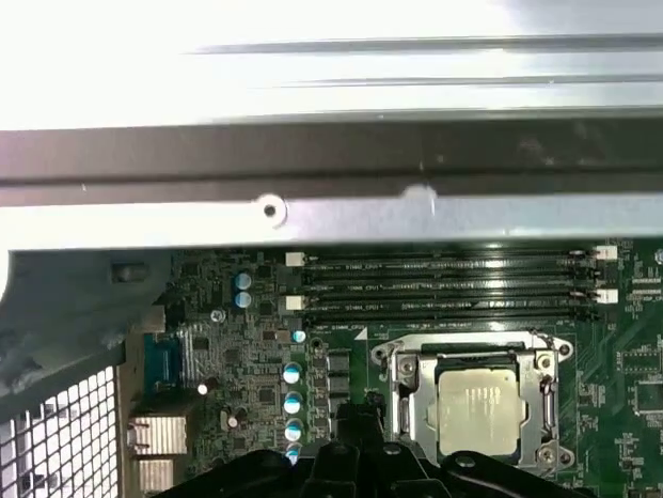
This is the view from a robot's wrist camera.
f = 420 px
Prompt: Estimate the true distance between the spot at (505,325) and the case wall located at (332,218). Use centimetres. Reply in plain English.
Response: Measured point to point, the spot at (505,325) and the case wall located at (332,218) are 17.9 centimetres apart.

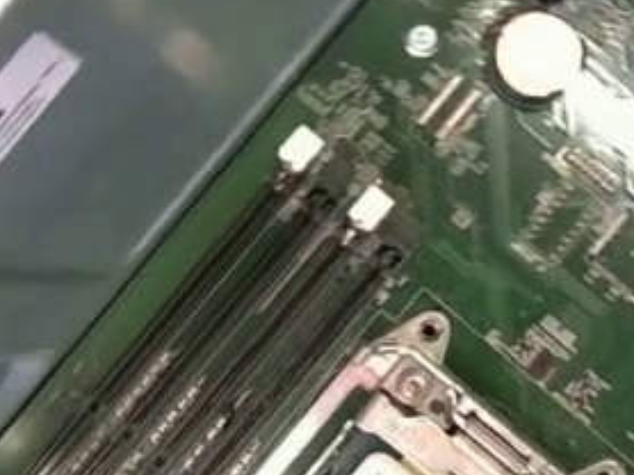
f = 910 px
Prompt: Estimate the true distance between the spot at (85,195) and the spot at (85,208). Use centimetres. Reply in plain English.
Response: Measured point to point, the spot at (85,195) and the spot at (85,208) are 0.7 centimetres apart.

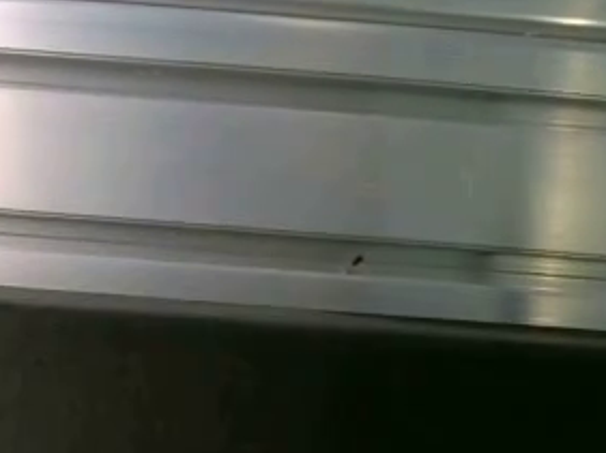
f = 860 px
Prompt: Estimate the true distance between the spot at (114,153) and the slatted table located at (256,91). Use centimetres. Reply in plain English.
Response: Measured point to point, the spot at (114,153) and the slatted table located at (256,91) are 3.8 centimetres apart.

